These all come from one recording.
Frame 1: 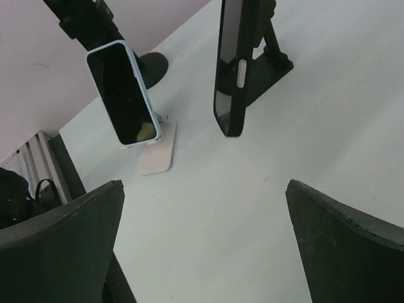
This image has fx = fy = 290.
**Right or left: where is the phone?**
Left

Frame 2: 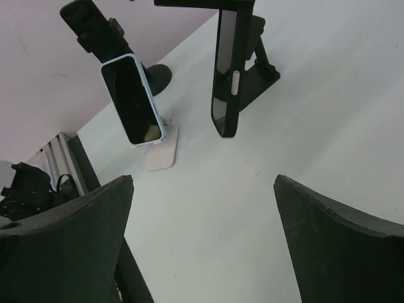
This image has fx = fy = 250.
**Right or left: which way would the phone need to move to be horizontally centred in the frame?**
Right

